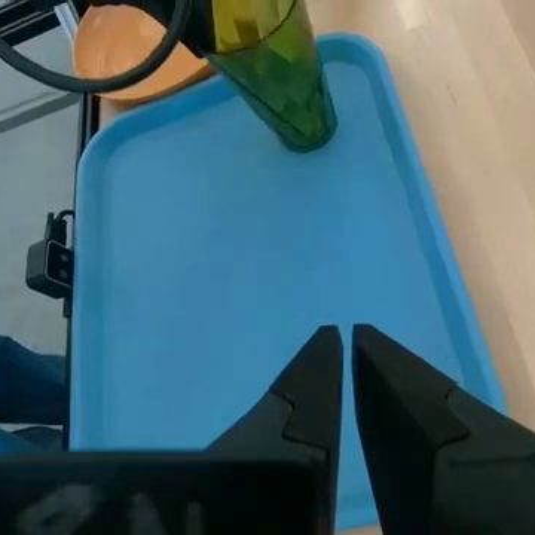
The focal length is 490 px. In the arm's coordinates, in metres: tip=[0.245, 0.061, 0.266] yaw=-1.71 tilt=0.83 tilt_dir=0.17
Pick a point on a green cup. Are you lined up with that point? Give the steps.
Green cup: pixel (266, 58)
Where the gripper would land if lowered straight down: (442, 442)
Gap right in the picture ≈ -0.089 m
Gap up in the picture ≈ 0.271 m
Picture right, in the arm's axes = (cos(yaw), sin(yaw)) = (cos(-1.71), sin(-1.71)) = (-0.139, -0.990)
Picture up, in the arm's axes = (-sin(yaw), cos(yaw)) = (0.990, -0.139)
Move = gap right * picture right + gap up * picture up = -0.089 * (-0.139, -0.990) + 0.271 * (0.990, -0.139) = (0.281, 0.050) m
New position = tip + move = (0.245, 0.061) + (0.281, 0.050) = (0.526, 0.111) m
Distance to move = sqrt(0.281^2 + 0.050^2) = 0.285 m
Lined up (within 0.02 m)? 0.285 >= 0.02, so no
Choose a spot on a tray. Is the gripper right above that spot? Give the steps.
Tray: pixel (253, 242)
Where the gripper would land if lowered straight down: (442, 442)
Gap right in the picture ≈ -0.154 m
Gap up in the picture ≈ 0.184 m
Picture right, in the arm's axes = (cos(yaw), sin(yaw)) = (cos(-1.71), sin(-1.71)) = (-0.139, -0.990)
Picture up, in the arm's axes = (-sin(yaw), cos(yaw)) = (0.990, -0.139)
Move = gap right * picture right + gap up * picture up = -0.154 * (-0.139, -0.990) + 0.184 * (0.990, -0.139) = (0.204, 0.127) m
New position = tip + move = (0.245, 0.061) + (0.204, 0.127) = (0.449, 0.188) m
Distance to move = sqrt(0.204^2 + 0.127^2) = 0.240 m
Lined up (within 0.02 m)? 0.240 >= 0.02, so no
